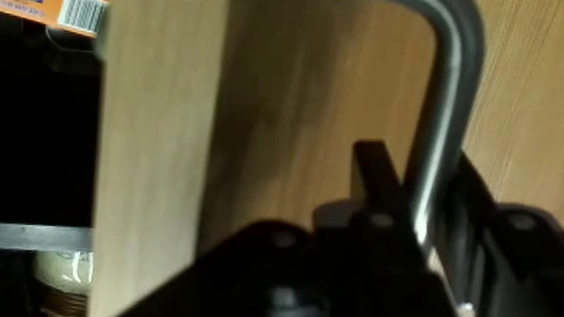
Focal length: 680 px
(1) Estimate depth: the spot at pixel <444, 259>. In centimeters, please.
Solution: About 15.3 centimeters.
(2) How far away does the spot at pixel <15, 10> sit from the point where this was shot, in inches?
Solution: About 20.7 inches.
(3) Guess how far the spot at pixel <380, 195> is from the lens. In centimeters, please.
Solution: About 13.9 centimeters.
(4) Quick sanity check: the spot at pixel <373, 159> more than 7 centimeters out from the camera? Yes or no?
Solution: Yes.
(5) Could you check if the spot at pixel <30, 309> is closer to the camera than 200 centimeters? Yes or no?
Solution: Yes.
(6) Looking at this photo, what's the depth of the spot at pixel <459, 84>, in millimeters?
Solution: About 136 millimeters.
